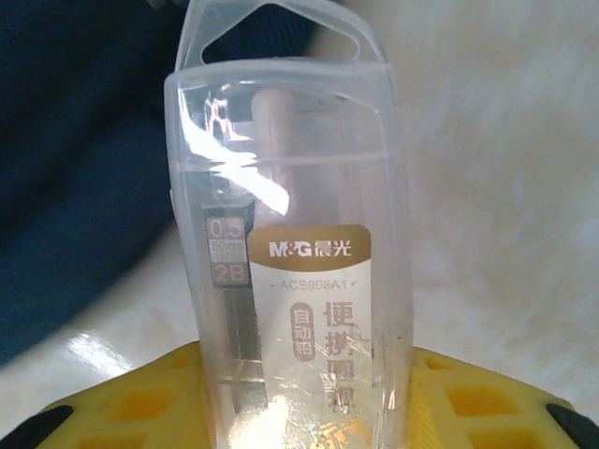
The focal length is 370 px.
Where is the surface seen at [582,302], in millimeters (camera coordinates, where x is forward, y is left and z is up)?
(213, -165, -43)

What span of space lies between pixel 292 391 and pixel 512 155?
0.211 meters

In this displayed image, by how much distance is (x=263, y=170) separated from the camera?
0.225 ft

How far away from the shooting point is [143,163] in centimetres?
15.0

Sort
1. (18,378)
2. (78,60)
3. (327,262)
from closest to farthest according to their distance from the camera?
1. (327,262)
2. (78,60)
3. (18,378)

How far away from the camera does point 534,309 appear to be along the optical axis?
0.212 metres

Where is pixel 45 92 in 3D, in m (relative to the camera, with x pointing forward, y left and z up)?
(0.128, 0.089, 0.048)

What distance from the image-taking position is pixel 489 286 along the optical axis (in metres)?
0.213

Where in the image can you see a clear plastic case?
(290, 234)

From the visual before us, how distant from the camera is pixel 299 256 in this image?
0.066 m

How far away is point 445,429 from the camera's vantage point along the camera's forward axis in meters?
0.057

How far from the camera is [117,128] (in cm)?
14.5

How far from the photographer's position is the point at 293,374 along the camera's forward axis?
70mm

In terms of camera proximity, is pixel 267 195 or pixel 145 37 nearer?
pixel 267 195

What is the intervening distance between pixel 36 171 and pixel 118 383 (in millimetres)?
102

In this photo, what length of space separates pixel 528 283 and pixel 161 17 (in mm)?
231

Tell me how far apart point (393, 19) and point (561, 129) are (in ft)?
0.401

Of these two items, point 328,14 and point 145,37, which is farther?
point 328,14
